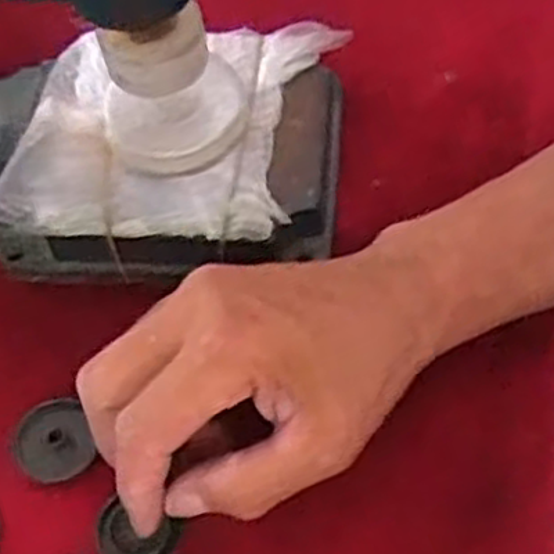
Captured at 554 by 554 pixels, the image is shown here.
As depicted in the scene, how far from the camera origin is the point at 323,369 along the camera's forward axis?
319 millimetres

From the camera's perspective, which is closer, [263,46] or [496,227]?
[496,227]

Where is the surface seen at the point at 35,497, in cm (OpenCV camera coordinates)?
(-9.3, 8.5, 36.5)

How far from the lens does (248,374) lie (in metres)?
0.309

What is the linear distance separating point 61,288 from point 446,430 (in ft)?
0.566

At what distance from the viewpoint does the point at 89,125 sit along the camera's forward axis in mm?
408

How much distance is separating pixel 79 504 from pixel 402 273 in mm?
151

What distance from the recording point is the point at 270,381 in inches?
12.34

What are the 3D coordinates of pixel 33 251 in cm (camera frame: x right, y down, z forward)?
(-10.4, -1.1, 40.9)

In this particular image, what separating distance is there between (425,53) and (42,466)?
267 mm

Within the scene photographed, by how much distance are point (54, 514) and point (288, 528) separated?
0.297 feet

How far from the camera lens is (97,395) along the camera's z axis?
32.8 cm

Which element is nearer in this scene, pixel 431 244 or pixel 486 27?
pixel 431 244

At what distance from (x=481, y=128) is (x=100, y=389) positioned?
21.9 centimetres

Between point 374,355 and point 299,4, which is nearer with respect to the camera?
point 374,355

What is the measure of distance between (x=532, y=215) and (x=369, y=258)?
2.59 inches

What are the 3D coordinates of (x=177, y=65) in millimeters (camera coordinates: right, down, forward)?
(-36, -77, 347)

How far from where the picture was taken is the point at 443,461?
1.168 ft

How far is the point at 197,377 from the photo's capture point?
1.004 ft

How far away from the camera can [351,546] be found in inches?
13.49

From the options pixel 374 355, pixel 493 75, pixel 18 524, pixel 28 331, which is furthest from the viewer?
pixel 493 75

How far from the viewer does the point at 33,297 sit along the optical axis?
407 mm

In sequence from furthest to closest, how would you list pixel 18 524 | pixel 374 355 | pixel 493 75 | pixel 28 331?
pixel 493 75, pixel 28 331, pixel 18 524, pixel 374 355
